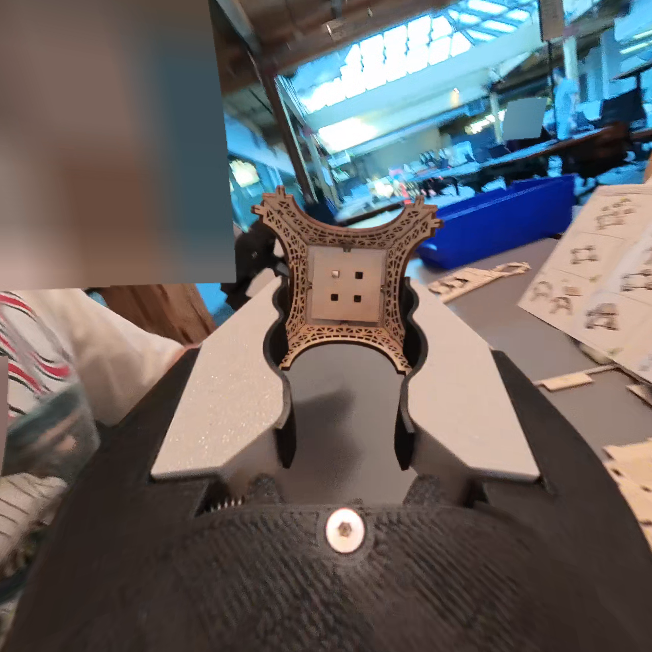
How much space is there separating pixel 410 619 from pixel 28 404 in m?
0.340

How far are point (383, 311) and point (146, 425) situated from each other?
0.105 metres

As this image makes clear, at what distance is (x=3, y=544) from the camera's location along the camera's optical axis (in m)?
0.235

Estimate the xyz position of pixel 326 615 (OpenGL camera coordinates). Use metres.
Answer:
(0.000, -0.037, -0.044)

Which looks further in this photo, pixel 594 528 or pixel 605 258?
pixel 605 258

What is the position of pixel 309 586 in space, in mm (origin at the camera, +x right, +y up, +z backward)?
(-2, -35, -47)

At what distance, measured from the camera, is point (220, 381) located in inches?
3.27

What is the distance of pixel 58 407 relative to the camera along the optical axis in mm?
299

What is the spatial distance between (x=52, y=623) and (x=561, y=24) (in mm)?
4071

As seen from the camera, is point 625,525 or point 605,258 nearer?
point 625,525

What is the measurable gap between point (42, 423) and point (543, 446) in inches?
13.92

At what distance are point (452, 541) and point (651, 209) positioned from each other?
0.399 metres

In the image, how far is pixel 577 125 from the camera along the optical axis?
3.413 meters

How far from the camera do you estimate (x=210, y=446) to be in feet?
0.226

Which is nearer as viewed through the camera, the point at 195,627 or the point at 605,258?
the point at 195,627

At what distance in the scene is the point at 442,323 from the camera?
3.92 inches

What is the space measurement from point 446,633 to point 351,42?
602.1 centimetres

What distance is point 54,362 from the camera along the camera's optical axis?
316 mm

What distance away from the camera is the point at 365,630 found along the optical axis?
4.3 centimetres

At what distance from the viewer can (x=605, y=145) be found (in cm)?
269.2

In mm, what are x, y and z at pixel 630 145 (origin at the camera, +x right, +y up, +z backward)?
(2813, 1669, -2675)
